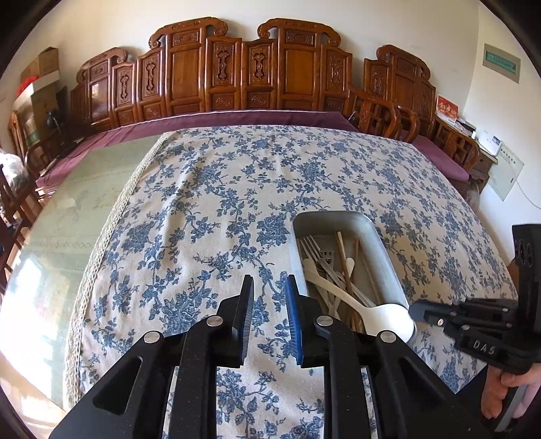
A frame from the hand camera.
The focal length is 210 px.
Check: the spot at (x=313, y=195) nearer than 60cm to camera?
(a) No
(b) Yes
(b)
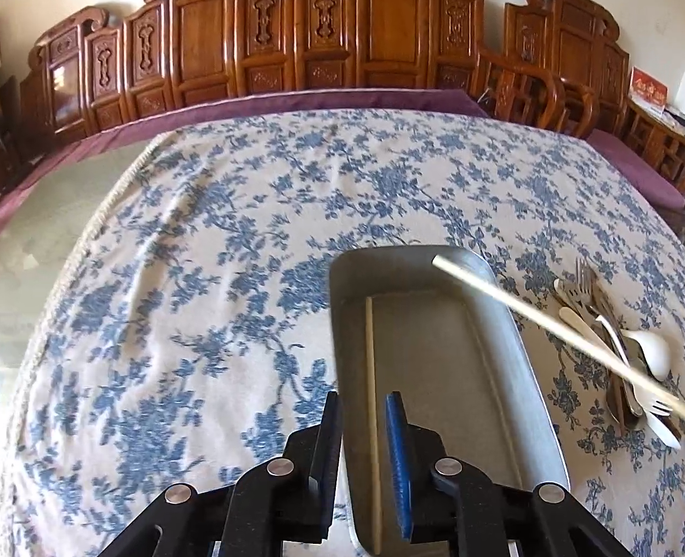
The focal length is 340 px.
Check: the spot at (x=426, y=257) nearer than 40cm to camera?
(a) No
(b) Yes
(b)
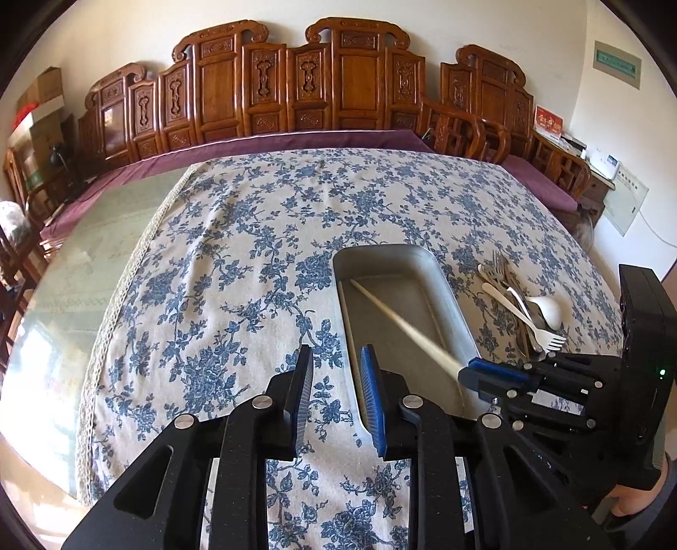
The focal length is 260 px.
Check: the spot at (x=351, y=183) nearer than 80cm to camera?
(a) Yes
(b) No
(a)
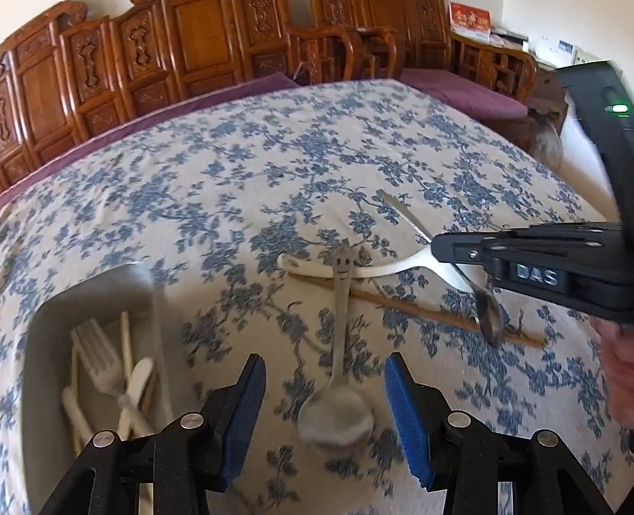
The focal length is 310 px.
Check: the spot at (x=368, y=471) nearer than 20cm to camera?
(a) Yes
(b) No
(a)
